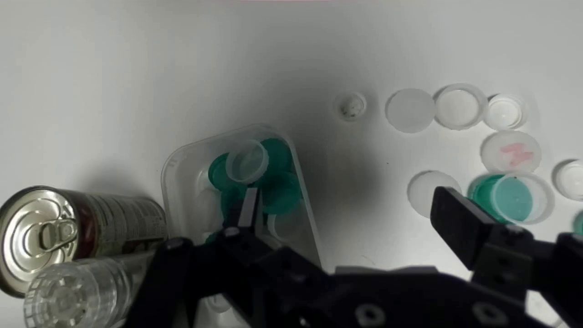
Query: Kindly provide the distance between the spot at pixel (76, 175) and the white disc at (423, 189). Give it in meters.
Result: 0.355
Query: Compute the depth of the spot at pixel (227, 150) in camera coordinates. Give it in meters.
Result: 0.311
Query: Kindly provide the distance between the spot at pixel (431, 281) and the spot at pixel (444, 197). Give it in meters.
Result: 0.077
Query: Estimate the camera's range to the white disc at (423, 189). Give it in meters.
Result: 0.262
